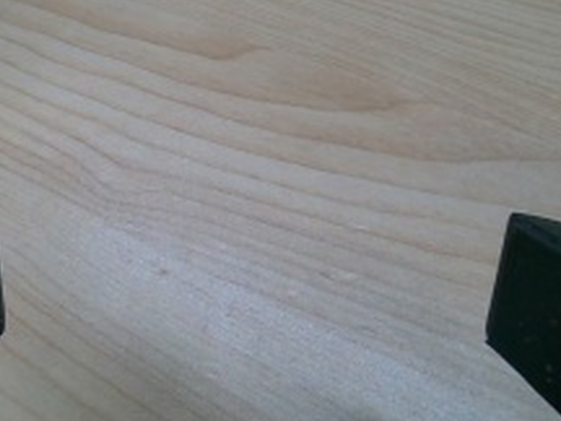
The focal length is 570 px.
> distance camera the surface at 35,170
15.2 cm
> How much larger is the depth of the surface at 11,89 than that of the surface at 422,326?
3.2 cm
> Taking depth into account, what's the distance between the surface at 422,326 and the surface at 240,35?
11.4 cm
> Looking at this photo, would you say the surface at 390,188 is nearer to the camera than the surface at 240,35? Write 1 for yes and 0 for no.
1
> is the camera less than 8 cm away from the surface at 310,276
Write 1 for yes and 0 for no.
0
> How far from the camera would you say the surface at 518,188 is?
16.5 cm
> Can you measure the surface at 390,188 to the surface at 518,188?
3.5 cm
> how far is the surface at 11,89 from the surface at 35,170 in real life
3.6 cm
